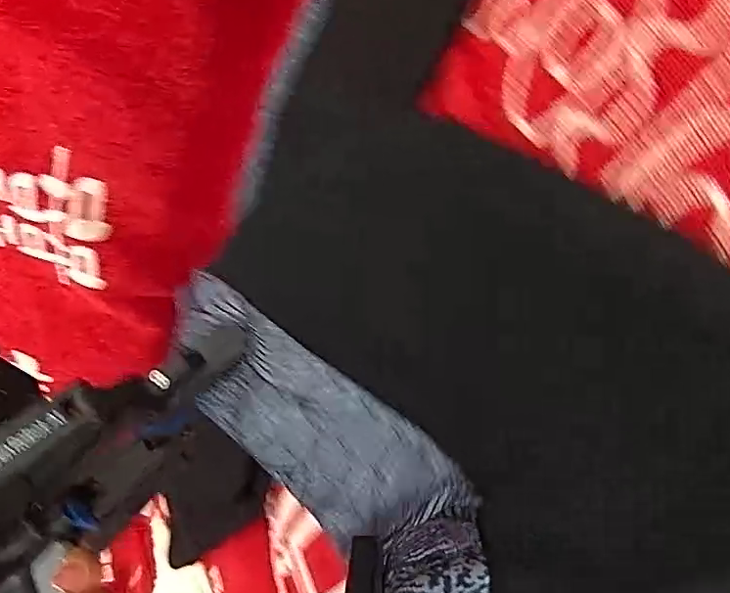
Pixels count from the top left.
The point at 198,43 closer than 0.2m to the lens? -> no
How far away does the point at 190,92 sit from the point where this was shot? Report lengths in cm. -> 43.1cm
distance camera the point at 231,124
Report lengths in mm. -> 473mm
